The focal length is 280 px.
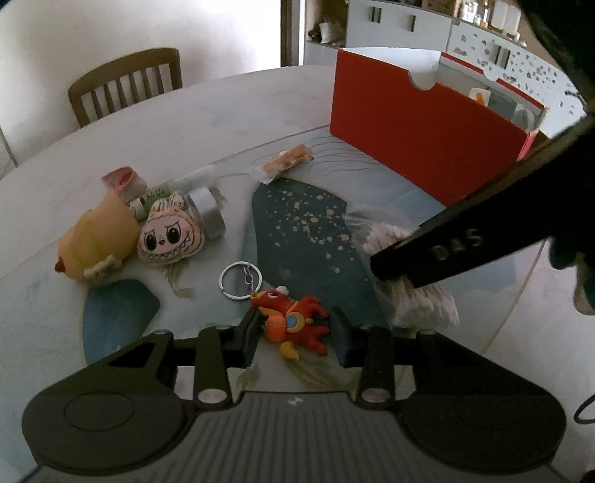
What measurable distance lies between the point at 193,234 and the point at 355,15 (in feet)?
8.504

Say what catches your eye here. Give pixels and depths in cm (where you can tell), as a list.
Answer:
- yellow plush (97, 238): 16.1 cm
- red dragon keychain (294, 323): 13.8 cm
- wooden chair (124, 68): 71.8 cm
- pink packet (123, 180): 22.3 cm
- metal ring (238, 281)
- red box (428, 141): 22.1 cm

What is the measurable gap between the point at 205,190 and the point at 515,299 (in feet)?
0.877

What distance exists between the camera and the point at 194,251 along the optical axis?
19.1 cm

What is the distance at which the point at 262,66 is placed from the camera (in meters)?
1.091

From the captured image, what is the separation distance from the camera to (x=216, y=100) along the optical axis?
0.385 meters

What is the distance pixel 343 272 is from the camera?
193mm

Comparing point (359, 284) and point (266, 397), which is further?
point (359, 284)

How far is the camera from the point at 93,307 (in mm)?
168

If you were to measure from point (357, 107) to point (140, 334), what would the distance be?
0.286m

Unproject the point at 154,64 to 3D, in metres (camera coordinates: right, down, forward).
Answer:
(-0.525, -0.666, 0.758)

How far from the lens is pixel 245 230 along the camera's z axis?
0.708 feet

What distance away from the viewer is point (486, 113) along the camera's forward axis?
6.38 inches

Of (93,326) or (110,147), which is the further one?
(110,147)

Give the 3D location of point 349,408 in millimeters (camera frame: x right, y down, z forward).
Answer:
(12, 37, 55)

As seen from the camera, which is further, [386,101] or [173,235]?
[386,101]

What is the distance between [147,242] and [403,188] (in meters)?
0.231

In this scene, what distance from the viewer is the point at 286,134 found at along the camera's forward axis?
0.310 meters
